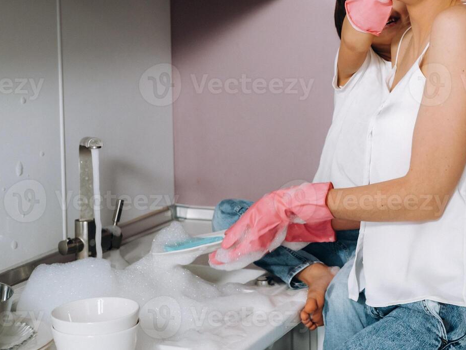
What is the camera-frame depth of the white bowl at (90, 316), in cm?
97.3
